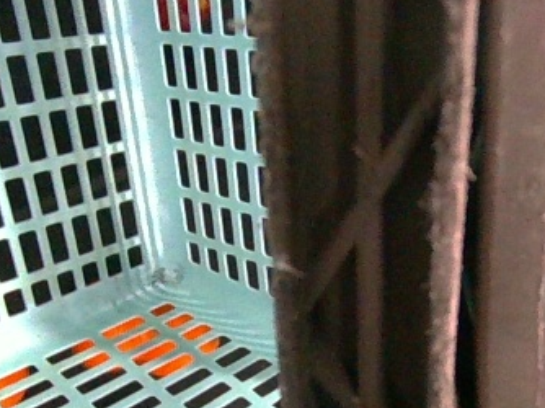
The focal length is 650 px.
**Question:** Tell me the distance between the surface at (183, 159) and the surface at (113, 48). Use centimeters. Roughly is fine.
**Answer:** 6 centimeters

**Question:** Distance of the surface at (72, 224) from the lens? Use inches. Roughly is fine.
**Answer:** 14 inches

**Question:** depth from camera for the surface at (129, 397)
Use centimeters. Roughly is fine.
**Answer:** 31 centimeters

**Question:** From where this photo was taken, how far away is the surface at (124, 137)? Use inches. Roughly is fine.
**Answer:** 14 inches

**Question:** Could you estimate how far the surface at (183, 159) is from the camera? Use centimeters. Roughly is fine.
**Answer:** 36 centimeters

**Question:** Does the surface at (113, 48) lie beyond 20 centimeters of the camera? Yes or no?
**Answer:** yes

